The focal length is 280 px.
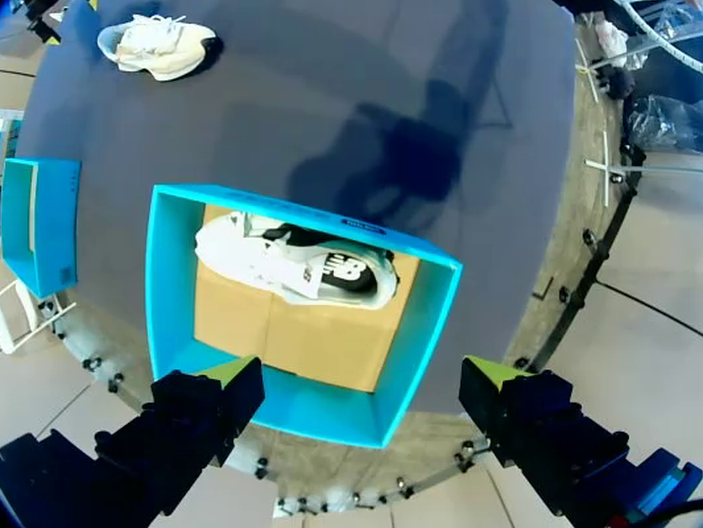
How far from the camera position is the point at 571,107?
0.35m

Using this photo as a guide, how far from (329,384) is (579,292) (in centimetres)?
157.5

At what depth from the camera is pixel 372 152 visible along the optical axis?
1.280 feet

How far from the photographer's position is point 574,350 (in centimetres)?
113.2

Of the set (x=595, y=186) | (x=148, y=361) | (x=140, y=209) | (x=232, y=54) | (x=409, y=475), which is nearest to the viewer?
(x=232, y=54)

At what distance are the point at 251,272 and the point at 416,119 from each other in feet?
1.06

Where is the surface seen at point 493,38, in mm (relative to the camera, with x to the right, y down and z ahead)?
(253, -405, 330)

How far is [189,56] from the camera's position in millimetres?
303

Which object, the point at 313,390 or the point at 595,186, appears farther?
the point at 595,186

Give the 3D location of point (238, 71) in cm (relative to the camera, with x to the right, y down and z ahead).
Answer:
(-19.2, -31.4, 35.4)

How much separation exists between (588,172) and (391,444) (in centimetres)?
205.7

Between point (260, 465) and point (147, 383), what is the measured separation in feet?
3.22

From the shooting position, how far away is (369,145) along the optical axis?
387mm

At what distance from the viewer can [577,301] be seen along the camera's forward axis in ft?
3.95

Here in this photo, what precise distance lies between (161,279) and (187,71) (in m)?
0.35

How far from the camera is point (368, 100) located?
370mm

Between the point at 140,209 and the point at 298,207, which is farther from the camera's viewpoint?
the point at 140,209

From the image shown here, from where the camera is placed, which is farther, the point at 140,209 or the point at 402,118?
the point at 140,209

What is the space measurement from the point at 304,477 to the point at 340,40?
238.3 cm

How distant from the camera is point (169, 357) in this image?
1.199ft

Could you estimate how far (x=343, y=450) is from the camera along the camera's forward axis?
1539mm

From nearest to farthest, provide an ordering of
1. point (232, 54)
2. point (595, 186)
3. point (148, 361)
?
point (232, 54)
point (595, 186)
point (148, 361)

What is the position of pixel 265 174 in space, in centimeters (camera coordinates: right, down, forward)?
(-13.2, -13.5, 39.8)
